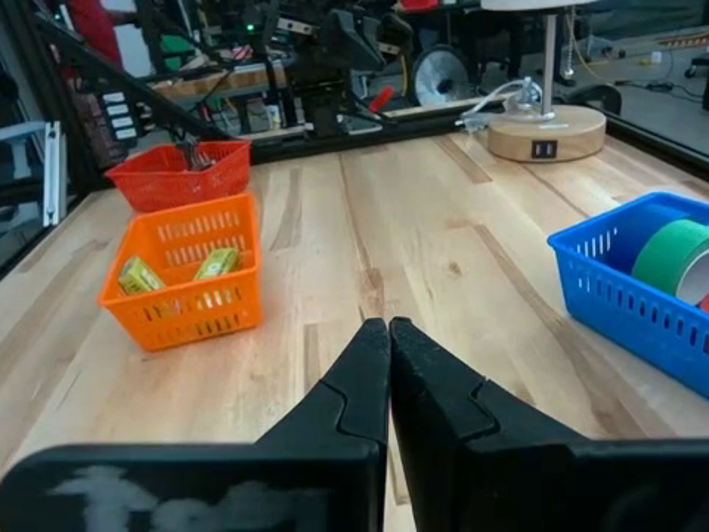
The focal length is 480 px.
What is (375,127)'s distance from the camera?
28.68 inches

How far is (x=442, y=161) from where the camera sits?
62.5cm

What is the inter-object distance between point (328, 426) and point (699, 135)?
11.696 feet

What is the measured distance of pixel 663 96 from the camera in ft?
11.75

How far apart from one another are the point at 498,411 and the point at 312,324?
11.88 inches

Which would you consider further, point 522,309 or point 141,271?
point 141,271

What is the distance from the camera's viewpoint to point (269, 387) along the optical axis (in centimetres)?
31.1

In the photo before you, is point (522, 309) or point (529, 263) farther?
point (529, 263)

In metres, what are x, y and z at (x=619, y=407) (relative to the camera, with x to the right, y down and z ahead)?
(0.145, 0.077, 0.260)

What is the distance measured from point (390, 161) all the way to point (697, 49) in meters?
4.42

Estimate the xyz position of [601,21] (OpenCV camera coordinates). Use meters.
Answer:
(2.127, -2.101, 4.090)

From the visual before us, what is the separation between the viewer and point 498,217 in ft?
1.54

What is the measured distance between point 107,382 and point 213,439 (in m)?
0.11

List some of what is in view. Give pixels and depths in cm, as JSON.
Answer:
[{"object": "green roll", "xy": [686, 254], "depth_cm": 27.4}]

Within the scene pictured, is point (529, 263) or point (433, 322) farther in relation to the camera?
point (529, 263)

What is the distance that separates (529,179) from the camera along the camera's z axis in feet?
1.76

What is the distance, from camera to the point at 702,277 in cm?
29.1

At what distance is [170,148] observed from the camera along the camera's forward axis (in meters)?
0.64
